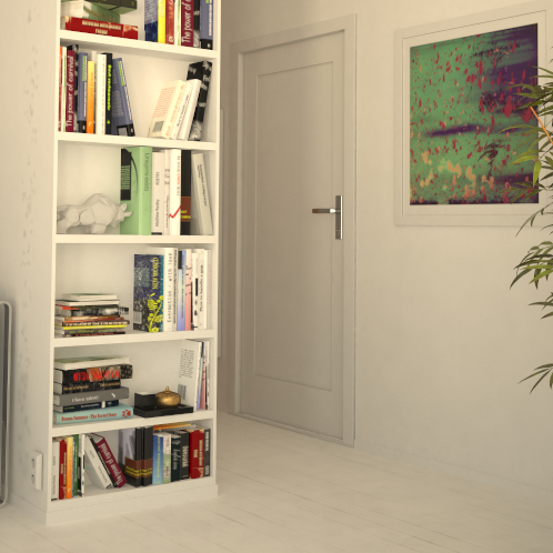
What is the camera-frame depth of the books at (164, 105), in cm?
376.7
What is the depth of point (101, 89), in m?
3.589
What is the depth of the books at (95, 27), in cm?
361.6
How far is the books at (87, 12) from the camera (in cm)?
362.6
